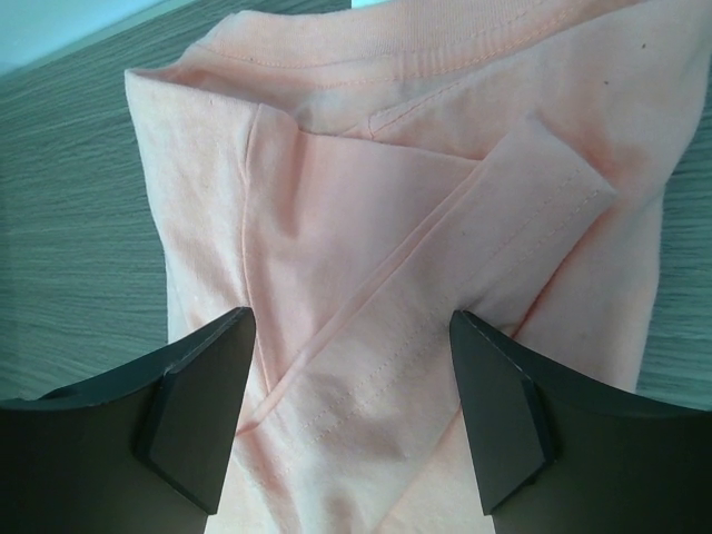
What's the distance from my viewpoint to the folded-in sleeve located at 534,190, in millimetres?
129
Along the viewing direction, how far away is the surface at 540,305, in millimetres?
136
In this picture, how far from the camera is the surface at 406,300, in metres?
0.151
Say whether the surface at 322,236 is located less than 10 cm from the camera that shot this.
No
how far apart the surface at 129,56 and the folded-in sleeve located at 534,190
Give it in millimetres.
231
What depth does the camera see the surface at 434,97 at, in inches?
5.8
